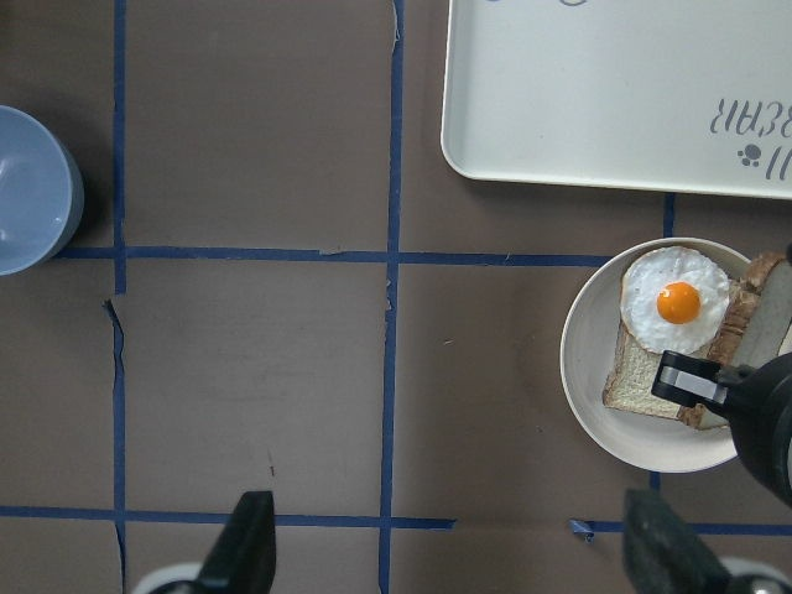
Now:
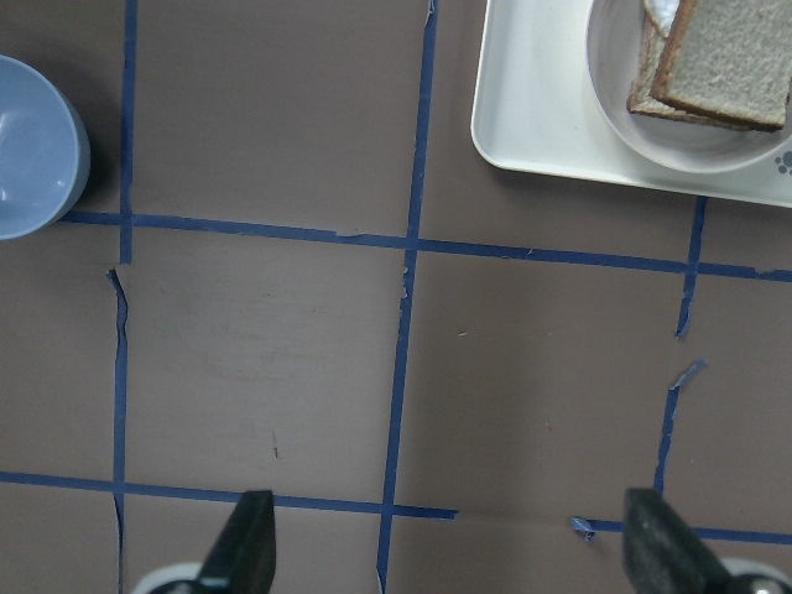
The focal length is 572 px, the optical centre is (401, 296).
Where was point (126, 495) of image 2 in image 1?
[127, 523]
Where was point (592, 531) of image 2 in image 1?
[591, 532]
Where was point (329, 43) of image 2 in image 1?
[303, 75]
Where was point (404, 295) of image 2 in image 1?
[388, 307]
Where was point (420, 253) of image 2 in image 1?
[401, 265]
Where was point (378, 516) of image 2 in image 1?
[376, 530]
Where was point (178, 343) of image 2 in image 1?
[173, 368]
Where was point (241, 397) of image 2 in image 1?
[236, 418]
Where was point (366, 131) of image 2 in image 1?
[343, 154]
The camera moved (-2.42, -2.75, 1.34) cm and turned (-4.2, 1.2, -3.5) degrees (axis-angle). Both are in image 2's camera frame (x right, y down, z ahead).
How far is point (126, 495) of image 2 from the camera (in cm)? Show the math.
In image 1: (127, 523)
Lens distortion: small
Without the rotation = (127, 523) rotated by (4.2, -1.2, 3.5) degrees = (107, 461)
Disparity in y = 461 − 495 = -34 px
Pixels from centre = 461 − 296 = 165 px
Depth = (focal length × move down − pixels from centre × move ahead) / disparity = (572 × (-2.75) − 165 × 1.34) / (-34) = (-1573 − 221.1) / (-34) = -1794.1 / (-34) = 52.8 cm
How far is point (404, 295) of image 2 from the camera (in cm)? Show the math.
In image 1: (388, 307)
Lens distortion: small
Without the rotation = (388, 307) rotated by (4.2, -1.2, 3.5) degrees = (377, 264)
Disparity in y = 264 − 295 = -31 px
Pixels from centre = 264 − 296 = -32 px
Depth = (focal length × move down − pixels from centre × move ahead) / disparity = (572 × (-2.75) − (-32) × 1.34) / (-31) = (-1573 − (-42.88)) / (-31) = -1530.12 / (-31) = 49.4 cm
